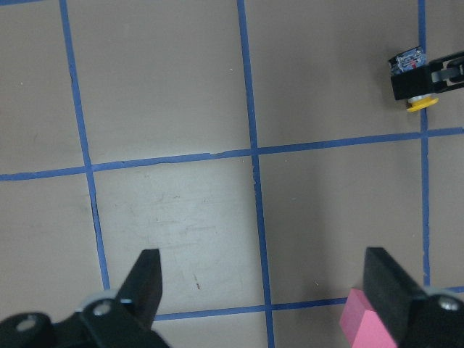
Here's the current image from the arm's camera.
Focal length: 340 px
| left or right from the fingertips to the yellow cap @ (428, 101) | Right. |
| left or right from the fingertips to the pink cube @ (363, 328) | Right. |
| the yellow cap @ (428, 101) forward separation from fingertips along the gripper's pointing direction | 30.2 centimeters. |
| the yellow cap @ (428, 101) vertical offset from gripper line, gripper frame | 7.1 centimeters up. |
